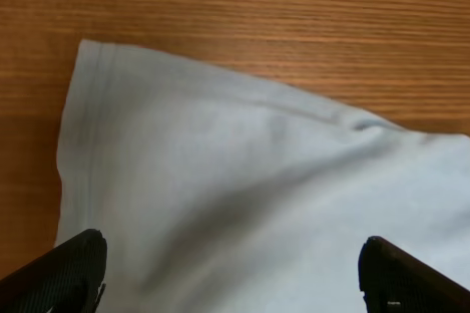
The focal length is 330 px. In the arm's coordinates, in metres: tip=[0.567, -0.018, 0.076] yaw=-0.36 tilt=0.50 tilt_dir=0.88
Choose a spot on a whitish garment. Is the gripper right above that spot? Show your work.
Whitish garment: pixel (238, 178)
Where the gripper would land: (207, 199)
Error right in the image ~ 0.016 m
Error up in the image ~ 0.010 m
Image right, in the arm's axes = (cos(yaw), sin(yaw)) = (cos(-0.36), sin(-0.36)) = (0.936, -0.352)
Image up, in the arm's axes = (-sin(yaw), cos(yaw)) = (0.352, 0.936)
Move = error right * image right + error up * image up = 0.016 * (0.936, -0.352) + 0.010 * (0.352, 0.936) = (0.018, 0.004) m
Target = tip + move = (0.567, -0.018) + (0.018, 0.004) = (0.585, -0.014) m
Length of the move = sqrt(0.018**2 + 0.004**2) = 0.018 m
Lined up (within 0.02 m)? 0.018 < 0.02, so yes
